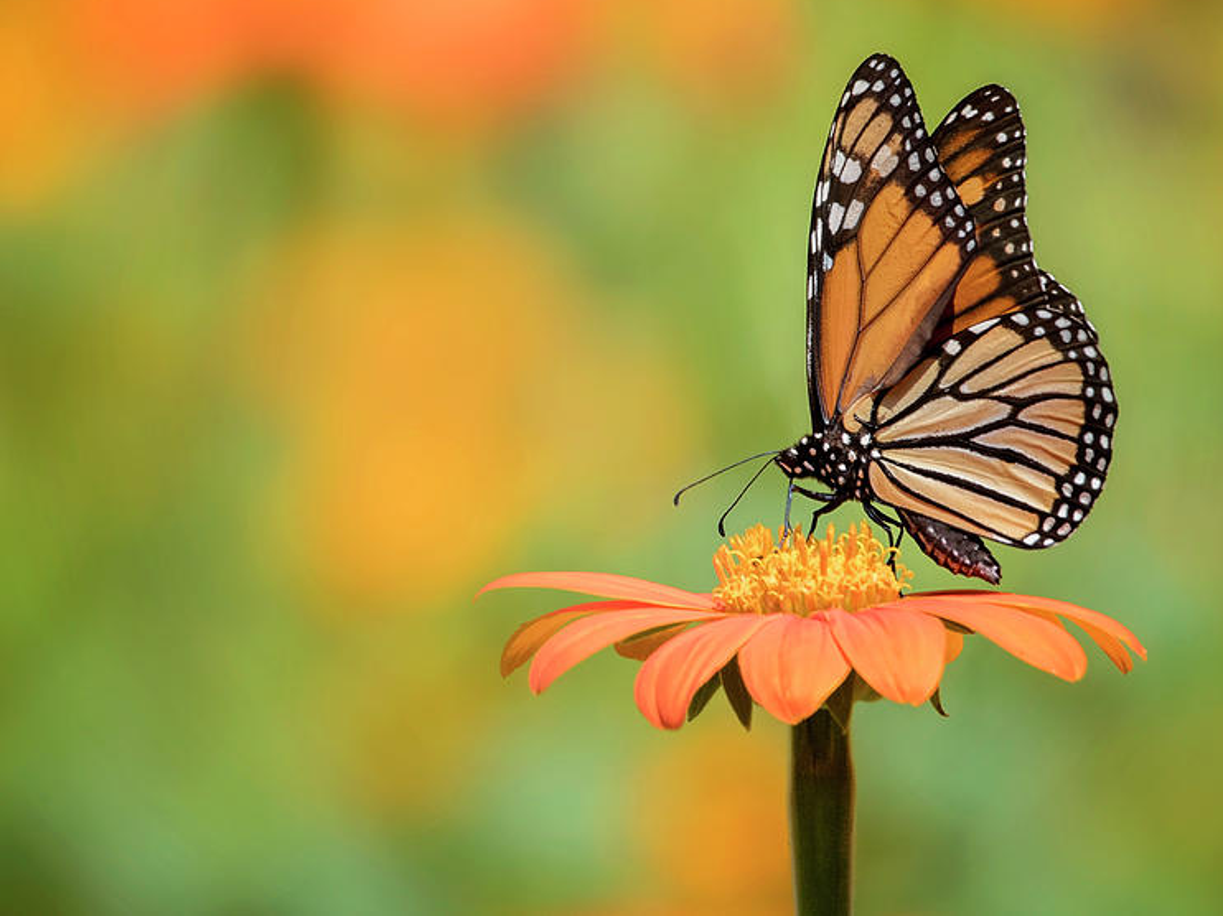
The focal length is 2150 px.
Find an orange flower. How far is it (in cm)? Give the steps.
Position in the image: (796, 630)
Edges: (510, 640), (1128, 630)
Size in pixels = √((1128 − 510)² + (640 − 630)²) = 618 px
True size ≈ 6.9 cm
Distance = focal length × true size ÷ size in pixels = 2150 × 6.9 ÷ 618 = 24.0 cm
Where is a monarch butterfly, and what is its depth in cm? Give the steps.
Position in the image: (941, 336)
Edges: (882, 55), (996, 579)
Size in pixels = √((996 − 882)² + (579 − 55)²) = 536 px
True size ≈ 7.5 cm
Distance = focal length × true size ÷ size in pixels = 2150 × 7.5 ÷ 536 = 30.1 cm
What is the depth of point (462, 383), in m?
0.425
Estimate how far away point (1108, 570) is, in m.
0.408
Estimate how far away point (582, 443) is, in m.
0.423
